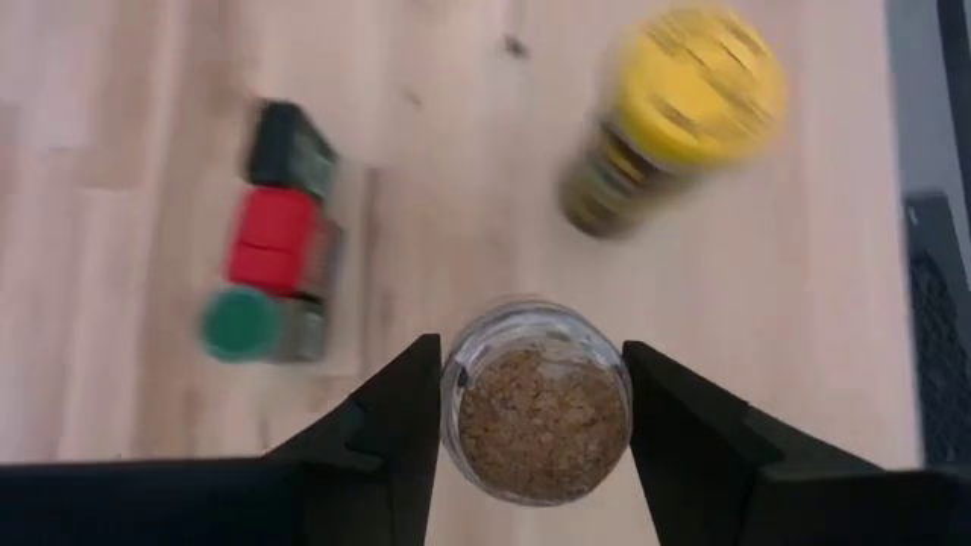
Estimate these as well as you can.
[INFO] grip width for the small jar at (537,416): 0.033 m
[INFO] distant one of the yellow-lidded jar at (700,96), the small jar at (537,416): the yellow-lidded jar
